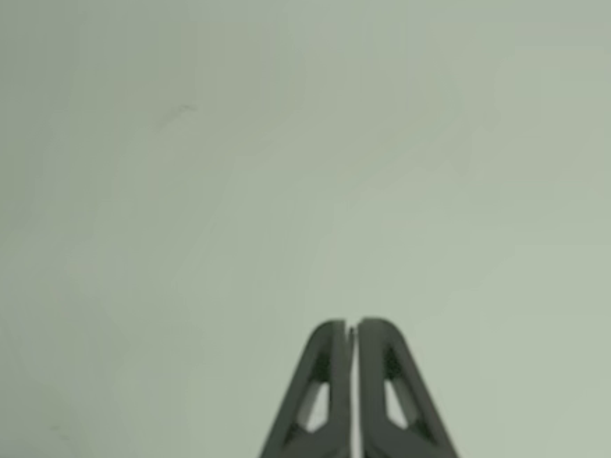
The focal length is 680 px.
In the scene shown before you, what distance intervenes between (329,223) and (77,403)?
1.112 ft

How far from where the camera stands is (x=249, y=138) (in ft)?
1.891

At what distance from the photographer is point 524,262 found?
0.615 meters

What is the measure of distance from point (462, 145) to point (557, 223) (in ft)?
0.378

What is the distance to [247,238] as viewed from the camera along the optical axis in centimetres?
61.8

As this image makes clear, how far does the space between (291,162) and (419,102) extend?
117mm

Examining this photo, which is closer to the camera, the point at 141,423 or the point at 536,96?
the point at 536,96

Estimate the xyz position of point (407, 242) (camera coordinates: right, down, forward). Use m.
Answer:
(0.092, 0.013, 0.612)

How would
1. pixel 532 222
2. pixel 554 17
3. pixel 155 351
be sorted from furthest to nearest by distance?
pixel 155 351 > pixel 532 222 > pixel 554 17

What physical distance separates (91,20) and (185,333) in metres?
0.295

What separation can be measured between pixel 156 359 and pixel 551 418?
1.363ft

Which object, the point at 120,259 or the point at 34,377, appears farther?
the point at 34,377

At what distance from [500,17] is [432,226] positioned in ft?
0.594

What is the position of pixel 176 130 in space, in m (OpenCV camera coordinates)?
(-0.107, -0.081, 0.576)

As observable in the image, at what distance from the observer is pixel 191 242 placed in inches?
24.47

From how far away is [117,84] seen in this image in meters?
0.562

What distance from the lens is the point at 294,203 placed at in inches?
23.67

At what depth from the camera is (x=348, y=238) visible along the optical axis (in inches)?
24.16

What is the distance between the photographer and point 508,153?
571 mm

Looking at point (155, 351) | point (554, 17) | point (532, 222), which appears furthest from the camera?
point (155, 351)

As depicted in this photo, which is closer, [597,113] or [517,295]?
[597,113]

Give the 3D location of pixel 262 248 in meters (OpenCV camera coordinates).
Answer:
(-0.039, 0.018, 0.621)

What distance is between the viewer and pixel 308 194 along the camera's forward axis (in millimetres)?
596
